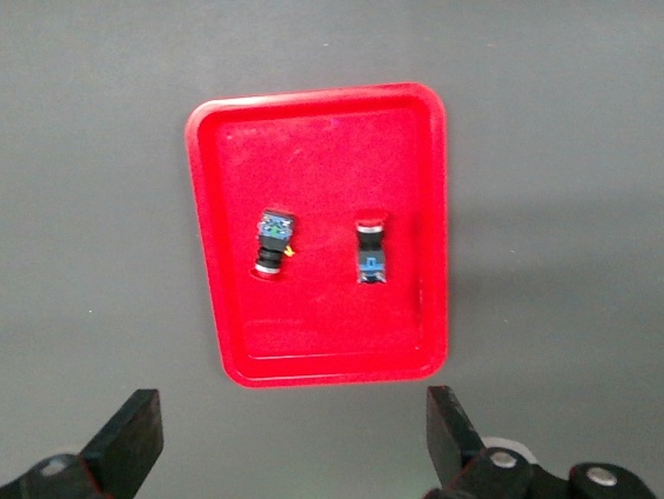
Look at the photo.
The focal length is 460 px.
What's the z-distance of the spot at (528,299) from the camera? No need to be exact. 21 inches
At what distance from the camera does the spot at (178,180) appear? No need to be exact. 20 inches
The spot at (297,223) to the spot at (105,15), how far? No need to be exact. 12 inches
